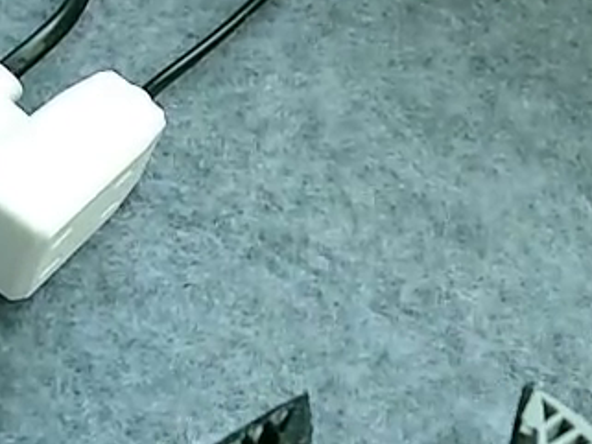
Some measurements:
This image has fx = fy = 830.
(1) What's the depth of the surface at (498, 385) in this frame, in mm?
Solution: In this image, the depth of the surface at (498, 385) is roughly 206 mm.
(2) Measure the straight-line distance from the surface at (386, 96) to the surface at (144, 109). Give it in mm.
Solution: The direct distance between the surface at (386, 96) and the surface at (144, 109) works out to 79 mm.
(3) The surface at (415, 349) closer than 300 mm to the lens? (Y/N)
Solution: Y
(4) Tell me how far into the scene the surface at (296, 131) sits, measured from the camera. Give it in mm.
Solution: The surface at (296, 131) lies at roughly 226 mm from the camera.
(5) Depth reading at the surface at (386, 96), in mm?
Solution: The estimated depth of the surface at (386, 96) from the camera is 239 mm.
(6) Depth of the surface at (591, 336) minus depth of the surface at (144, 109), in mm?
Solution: The range offset of the surface at (591, 336) beyond the surface at (144, 109) is 31 mm.
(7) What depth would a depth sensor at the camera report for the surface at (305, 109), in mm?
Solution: Along the camera's viewing axis, the surface at (305, 109) is 230 mm out.
